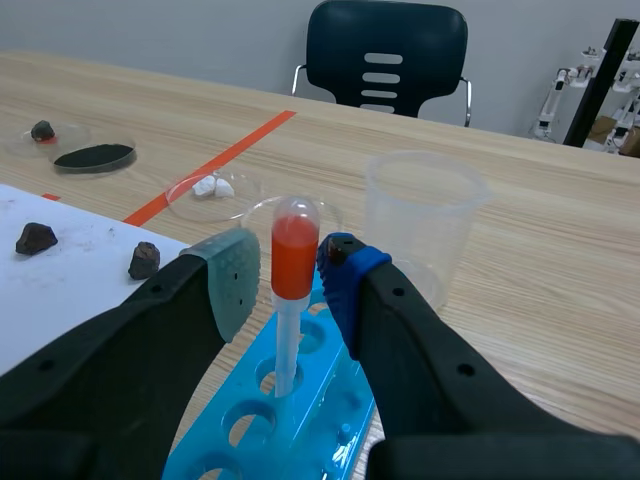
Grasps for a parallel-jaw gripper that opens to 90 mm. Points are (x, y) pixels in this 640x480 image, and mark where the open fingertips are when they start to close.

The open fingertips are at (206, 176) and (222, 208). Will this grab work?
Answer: Yes

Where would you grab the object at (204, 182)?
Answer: [[178, 209], [234, 176]]

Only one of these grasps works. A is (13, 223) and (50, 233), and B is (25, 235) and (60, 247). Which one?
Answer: B

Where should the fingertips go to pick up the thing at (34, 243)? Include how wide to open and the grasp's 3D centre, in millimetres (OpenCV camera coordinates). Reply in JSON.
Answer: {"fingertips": [[12, 240], [64, 250]], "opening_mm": 50, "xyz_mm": [-234, 6, 313]}

